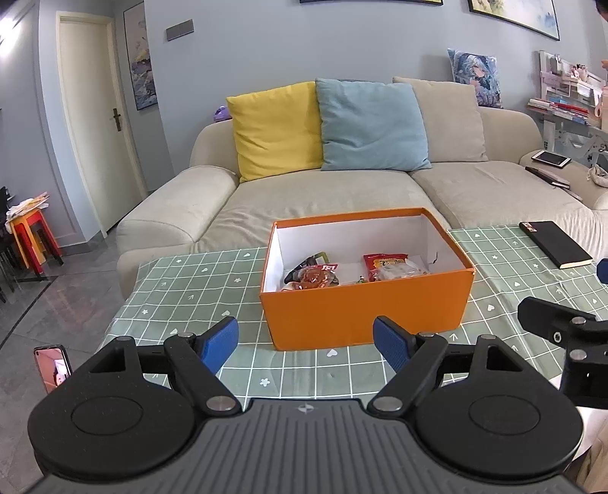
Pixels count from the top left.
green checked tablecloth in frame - yes
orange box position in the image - (367, 308)
